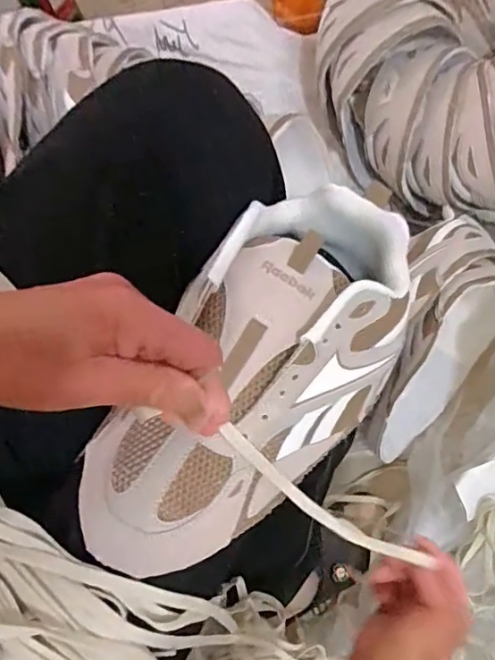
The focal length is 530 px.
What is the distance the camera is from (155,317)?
234 millimetres

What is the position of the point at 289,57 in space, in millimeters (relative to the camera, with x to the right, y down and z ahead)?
(60, -318, 730)

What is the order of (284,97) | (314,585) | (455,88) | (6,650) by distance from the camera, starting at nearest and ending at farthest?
(6,650) → (314,585) → (455,88) → (284,97)

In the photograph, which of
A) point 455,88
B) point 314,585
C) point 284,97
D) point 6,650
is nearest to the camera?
point 6,650

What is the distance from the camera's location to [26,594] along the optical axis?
0.924 feet

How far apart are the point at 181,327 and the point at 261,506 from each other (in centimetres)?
13.6

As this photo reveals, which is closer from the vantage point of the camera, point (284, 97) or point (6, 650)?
point (6, 650)

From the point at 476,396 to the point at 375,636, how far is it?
1.268 ft

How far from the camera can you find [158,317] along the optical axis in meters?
0.236

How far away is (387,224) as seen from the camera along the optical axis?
341mm

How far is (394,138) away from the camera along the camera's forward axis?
2.048ft

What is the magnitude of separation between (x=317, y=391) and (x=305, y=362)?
0.021 metres

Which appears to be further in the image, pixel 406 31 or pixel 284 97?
pixel 284 97

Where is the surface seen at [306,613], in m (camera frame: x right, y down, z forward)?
(0.067, 0.334, 0.570)

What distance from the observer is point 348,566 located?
1.795 feet

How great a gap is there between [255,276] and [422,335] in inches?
11.92

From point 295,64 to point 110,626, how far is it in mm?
669

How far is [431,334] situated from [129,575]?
395 millimetres

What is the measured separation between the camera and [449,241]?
1.873 feet

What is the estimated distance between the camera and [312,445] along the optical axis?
1.073 feet

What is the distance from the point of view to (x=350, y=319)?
30.3cm

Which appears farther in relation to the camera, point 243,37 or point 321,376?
point 243,37

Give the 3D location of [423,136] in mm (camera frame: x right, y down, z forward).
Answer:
(198, -204, 613)
